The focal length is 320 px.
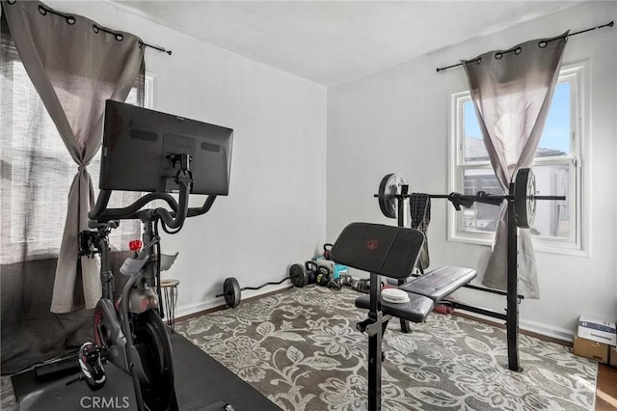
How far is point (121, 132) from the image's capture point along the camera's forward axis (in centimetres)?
118

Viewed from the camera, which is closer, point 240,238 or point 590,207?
point 590,207

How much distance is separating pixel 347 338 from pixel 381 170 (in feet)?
6.86

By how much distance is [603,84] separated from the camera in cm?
246

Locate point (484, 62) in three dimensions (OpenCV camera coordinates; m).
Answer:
(1.65, -1.34, 2.97)

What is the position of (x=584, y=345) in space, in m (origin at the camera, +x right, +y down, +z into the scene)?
(2.03, 1.03, 2.33)

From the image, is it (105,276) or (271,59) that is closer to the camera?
(105,276)

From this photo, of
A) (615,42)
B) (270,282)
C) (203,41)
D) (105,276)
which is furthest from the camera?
(270,282)

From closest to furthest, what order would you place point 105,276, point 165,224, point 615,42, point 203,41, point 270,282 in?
point 165,224 → point 105,276 → point 615,42 → point 203,41 → point 270,282

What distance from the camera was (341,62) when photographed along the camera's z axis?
3.72 m

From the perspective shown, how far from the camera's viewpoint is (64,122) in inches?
90.8

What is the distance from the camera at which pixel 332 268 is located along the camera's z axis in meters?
4.03

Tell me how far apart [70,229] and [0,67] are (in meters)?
1.18

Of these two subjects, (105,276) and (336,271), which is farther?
(336,271)

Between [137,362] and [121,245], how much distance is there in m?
1.57

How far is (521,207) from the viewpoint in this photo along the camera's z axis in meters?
2.04

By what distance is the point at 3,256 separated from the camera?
2148 mm

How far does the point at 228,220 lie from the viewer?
11.2 feet

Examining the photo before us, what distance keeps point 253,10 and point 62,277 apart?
256 cm

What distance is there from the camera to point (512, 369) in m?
2.17

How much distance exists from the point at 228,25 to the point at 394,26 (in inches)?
60.8

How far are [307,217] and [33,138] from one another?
290 centimetres

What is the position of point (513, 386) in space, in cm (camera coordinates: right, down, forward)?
(129, 114, 199)
